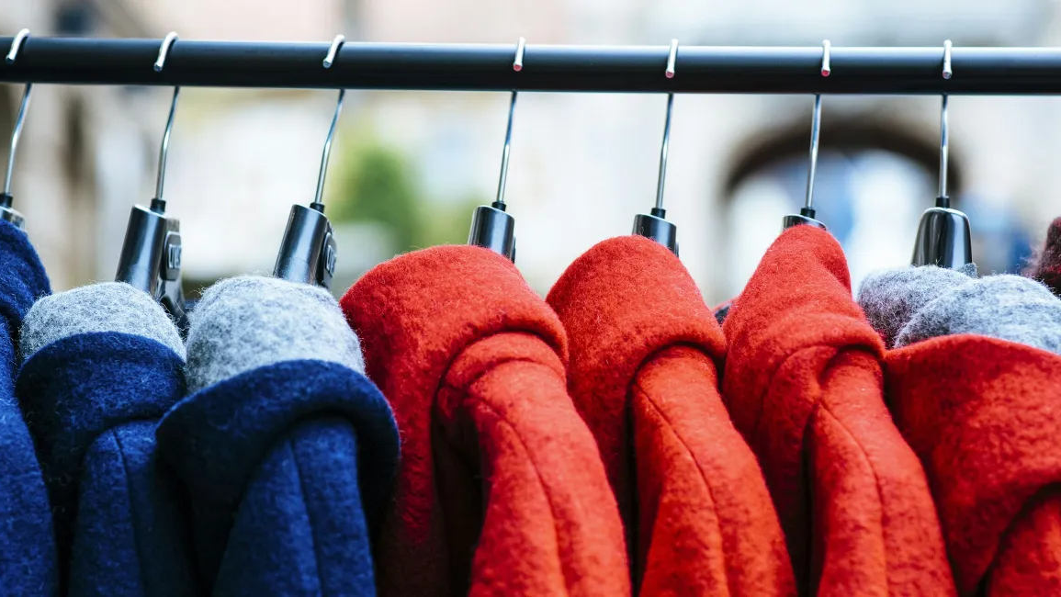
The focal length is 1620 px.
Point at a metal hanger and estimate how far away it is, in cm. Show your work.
Pixel: (157, 228)
Endpoints: (169, 34), (178, 328)
Apparent size = √((178 − 169)² + (328 − 34)²) = 294 px
Real size ≈ 16.5 cm
Distance from the camera = focal length × real size ÷ apparent size = 1620 × 16.5 ÷ 294 = 90.9 cm
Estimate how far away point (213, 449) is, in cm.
68.0
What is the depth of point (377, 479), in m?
0.72
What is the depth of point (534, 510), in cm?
66.1
